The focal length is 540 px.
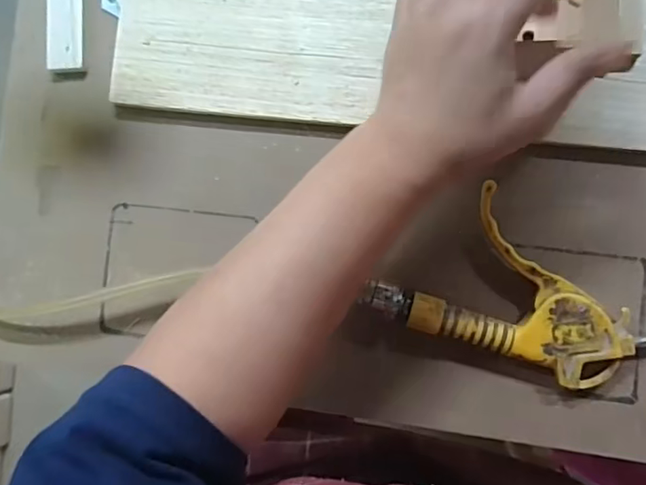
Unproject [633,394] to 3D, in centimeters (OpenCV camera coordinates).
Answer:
(18.1, 8.8, 30.7)

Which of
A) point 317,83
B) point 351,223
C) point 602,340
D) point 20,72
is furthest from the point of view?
point 20,72

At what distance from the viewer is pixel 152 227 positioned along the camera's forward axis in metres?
0.360

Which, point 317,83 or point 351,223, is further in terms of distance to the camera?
point 317,83

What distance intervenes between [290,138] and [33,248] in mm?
189

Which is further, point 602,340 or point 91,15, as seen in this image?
point 91,15

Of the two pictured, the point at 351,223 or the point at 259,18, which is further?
the point at 259,18

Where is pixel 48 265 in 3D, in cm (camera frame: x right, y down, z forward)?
(-18.1, 1.5, 37.3)

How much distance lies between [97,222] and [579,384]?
1.029 feet

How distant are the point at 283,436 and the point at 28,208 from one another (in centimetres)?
23.3

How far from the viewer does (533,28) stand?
0.299 meters

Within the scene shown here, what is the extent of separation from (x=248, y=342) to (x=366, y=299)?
9.2 cm

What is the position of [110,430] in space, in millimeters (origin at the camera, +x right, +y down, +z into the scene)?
(-84, 75, 225)

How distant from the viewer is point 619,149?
11.81 inches

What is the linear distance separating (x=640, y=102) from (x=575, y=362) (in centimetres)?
15.4

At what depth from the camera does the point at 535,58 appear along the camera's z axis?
250 mm

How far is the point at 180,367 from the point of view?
23.6cm

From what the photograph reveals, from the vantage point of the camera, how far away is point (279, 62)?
0.335m

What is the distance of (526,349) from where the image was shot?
303 mm

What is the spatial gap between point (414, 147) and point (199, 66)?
0.174 m

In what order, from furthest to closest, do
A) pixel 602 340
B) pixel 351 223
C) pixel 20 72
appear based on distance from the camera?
pixel 20 72
pixel 602 340
pixel 351 223

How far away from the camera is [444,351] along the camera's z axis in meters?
0.319

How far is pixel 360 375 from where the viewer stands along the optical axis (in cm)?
31.2
